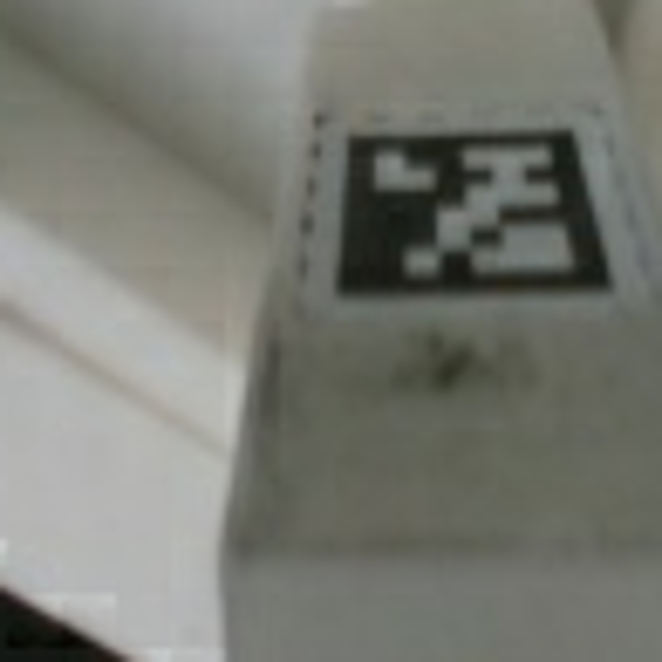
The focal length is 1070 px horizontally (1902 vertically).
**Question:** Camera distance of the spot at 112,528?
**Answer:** 5.3 in or so.

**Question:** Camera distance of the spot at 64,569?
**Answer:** 5.4 in or so.

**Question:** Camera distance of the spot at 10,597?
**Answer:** 6.8 in or so.

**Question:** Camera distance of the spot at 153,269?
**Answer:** 5.3 in or so.

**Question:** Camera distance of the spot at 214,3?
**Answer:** 5.7 in or so.

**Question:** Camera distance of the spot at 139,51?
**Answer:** 5.8 in or so.

